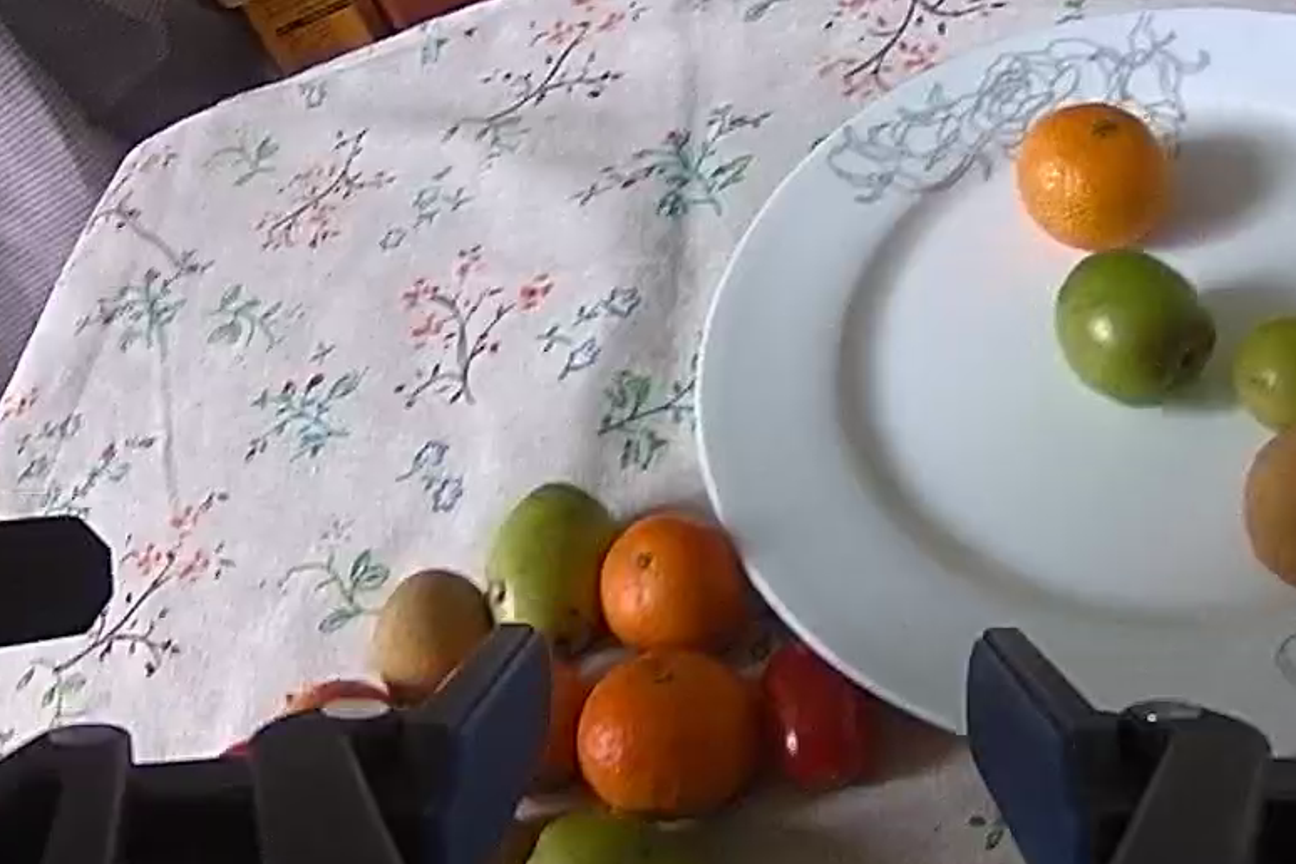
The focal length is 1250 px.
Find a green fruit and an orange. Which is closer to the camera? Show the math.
Green fruit: pixel (1136, 334), depth: about 22.6 cm
Orange: pixel (1089, 168), depth: about 25.7 cm
Depths: 22.6 < 25.7
Answer: green fruit
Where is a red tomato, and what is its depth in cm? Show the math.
Position in the image: (819, 719)
Edges: (809, 651), (829, 787)
Size in pixels = sqrt((829 - 809)^2 + (787 - 651)^2) = 137 px
Real size: about 2.4 cm
Distance = focal length * real size / size in pixels = 1250 * 2.4 / 137 = 21.9 cm
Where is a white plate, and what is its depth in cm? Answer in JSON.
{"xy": [913, 471], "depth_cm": 24.8}
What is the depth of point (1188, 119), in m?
0.288
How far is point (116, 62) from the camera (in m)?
0.562
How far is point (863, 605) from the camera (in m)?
0.221
